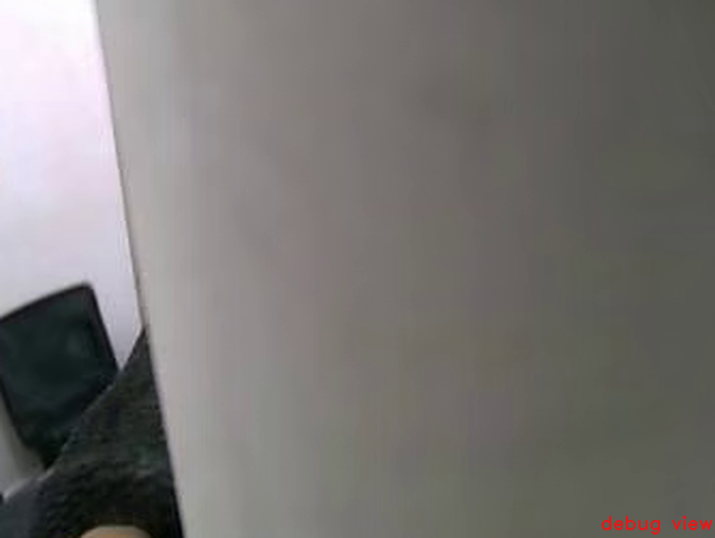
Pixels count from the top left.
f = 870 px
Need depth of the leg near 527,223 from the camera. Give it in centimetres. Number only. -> 4.9
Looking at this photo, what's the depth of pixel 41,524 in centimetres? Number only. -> 7.0
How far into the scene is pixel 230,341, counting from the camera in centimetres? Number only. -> 5.9
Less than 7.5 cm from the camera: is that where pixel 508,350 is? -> Yes
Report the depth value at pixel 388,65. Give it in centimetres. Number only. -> 4.7
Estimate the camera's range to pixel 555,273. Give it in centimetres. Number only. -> 5.0
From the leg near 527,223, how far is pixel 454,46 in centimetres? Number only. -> 1.1
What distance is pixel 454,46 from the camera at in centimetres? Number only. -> 4.6
